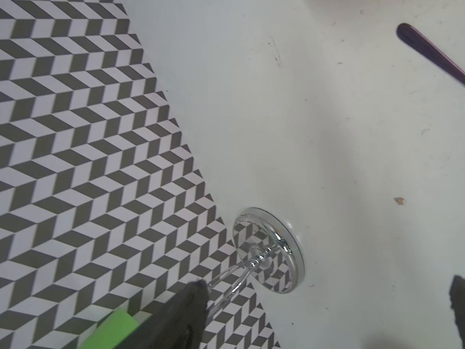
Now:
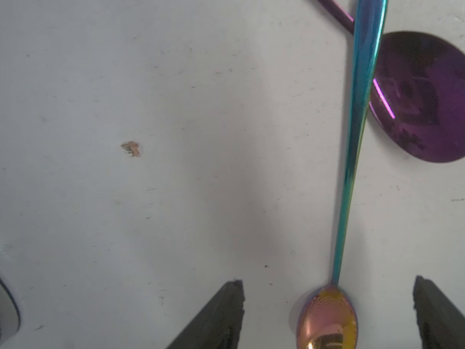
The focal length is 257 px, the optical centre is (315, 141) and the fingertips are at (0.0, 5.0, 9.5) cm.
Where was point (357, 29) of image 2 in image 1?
out of view
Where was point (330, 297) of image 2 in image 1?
out of view
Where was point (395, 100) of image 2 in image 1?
out of view
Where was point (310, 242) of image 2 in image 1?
out of view
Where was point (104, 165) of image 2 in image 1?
[380, 207]
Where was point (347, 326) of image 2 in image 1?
out of view
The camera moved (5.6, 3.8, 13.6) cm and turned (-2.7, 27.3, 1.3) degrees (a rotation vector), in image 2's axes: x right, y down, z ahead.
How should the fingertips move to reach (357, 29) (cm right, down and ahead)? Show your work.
Same point in image 1: out of view, so can't triangulate
Depth ~ 10.0 cm
Right of the camera ~ 1.6 cm
Down from the camera ~ -4.1 cm
Offset = (right, down, depth) - fingertips = (1.6, -4.1, 10.0) - (0.0, 5.0, 9.5) = (1.6, -9.1, 0.5) cm
Between the fingers? no
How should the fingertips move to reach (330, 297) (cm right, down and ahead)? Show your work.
Same point in image 1: out of view, so can't triangulate
Depth ~ 15.4 cm
Right of the camera ~ 0.8 cm
Down from the camera ~ 8.7 cm
Offset = (right, down, depth) - fingertips = (0.8, 8.7, 15.4) - (0.0, 5.0, 9.5) = (0.8, 3.7, 5.9) cm
Between the fingers? no
